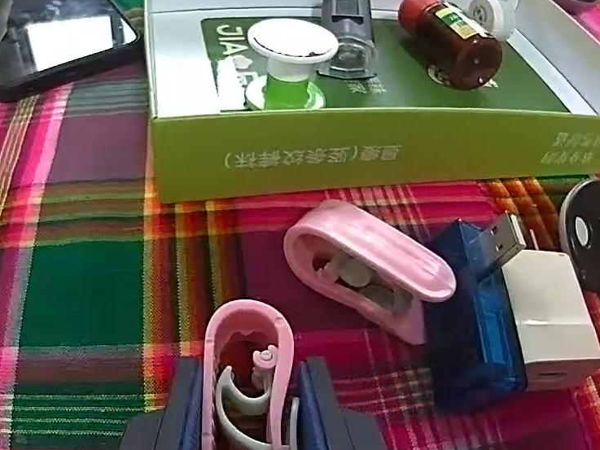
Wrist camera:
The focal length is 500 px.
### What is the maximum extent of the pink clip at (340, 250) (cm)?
4

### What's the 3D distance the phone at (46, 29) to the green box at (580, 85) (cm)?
30

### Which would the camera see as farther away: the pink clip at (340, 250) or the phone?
phone

